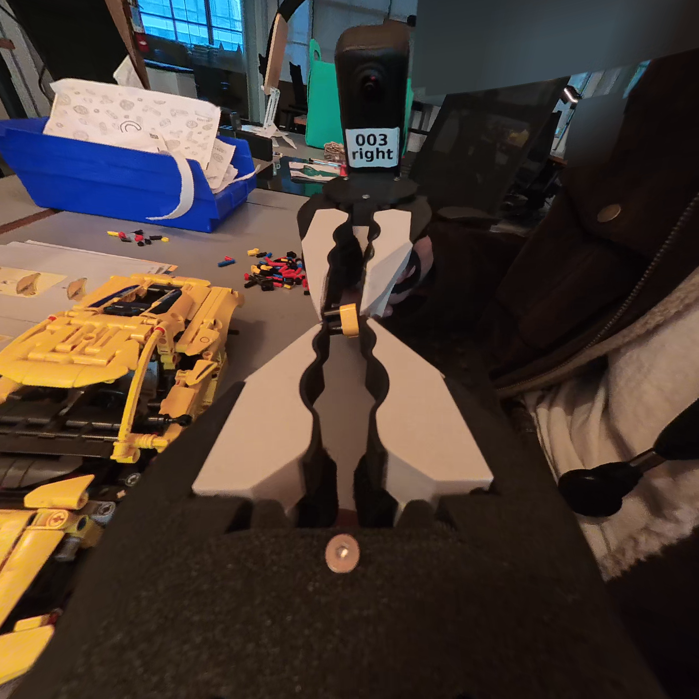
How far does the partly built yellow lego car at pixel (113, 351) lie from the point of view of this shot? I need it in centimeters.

17 centimeters.

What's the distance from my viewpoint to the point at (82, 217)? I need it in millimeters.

444 millimeters.

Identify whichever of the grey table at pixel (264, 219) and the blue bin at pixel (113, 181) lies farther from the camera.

The grey table.

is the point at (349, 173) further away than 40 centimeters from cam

No.

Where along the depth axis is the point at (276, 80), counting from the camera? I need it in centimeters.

127 centimeters.

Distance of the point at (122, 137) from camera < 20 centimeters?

No.

